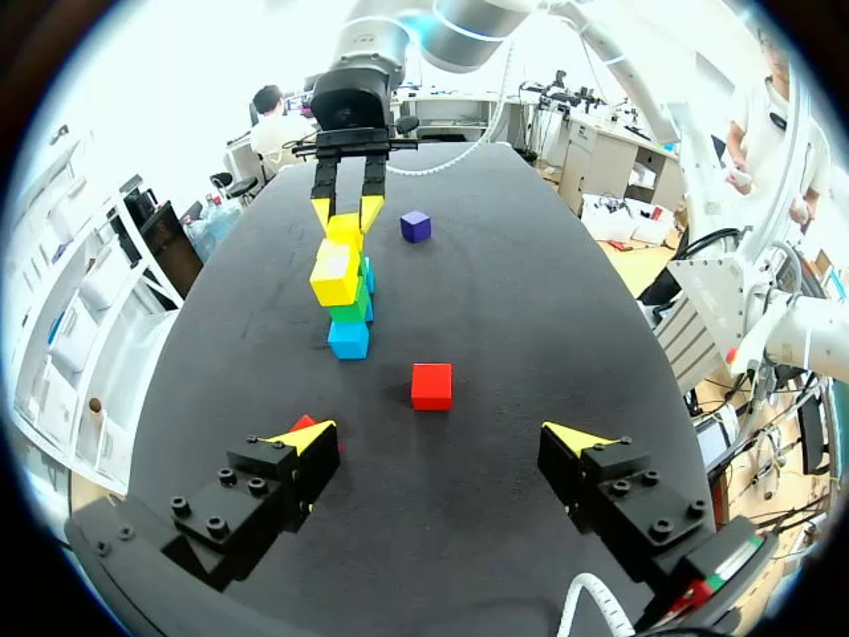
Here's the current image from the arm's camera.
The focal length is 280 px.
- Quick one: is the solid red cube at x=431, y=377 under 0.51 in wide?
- no
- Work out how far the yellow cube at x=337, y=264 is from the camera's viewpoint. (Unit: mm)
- about 214 mm
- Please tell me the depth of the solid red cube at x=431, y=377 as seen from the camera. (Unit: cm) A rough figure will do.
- about 22 cm
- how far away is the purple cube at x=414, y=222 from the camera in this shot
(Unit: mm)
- about 354 mm
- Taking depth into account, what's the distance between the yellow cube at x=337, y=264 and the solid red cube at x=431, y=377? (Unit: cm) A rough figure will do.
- about 12 cm
